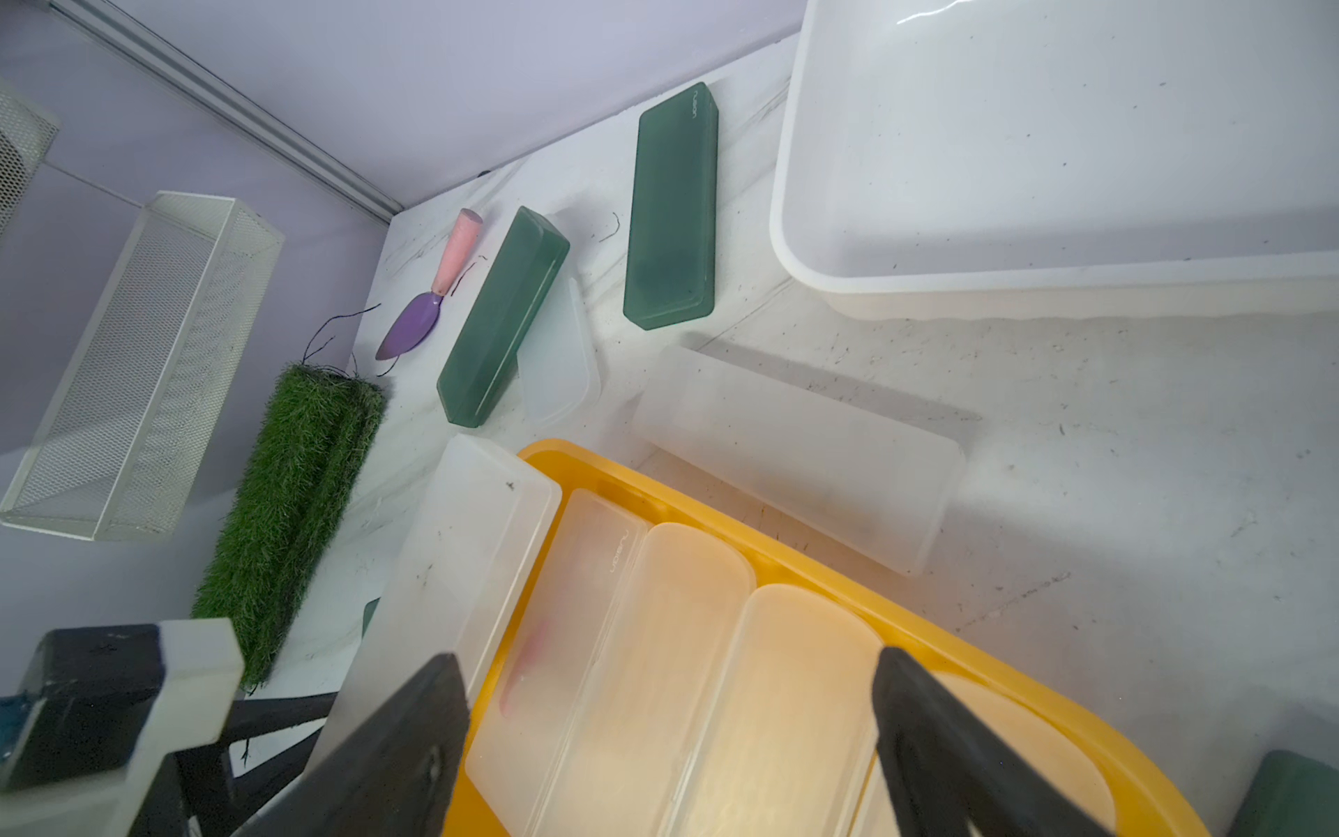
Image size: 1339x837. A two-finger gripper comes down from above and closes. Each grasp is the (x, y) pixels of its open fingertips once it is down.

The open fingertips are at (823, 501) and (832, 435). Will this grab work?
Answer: No

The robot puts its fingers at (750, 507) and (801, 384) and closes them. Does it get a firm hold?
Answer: Yes

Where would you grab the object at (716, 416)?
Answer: [[747, 513], [803, 377]]

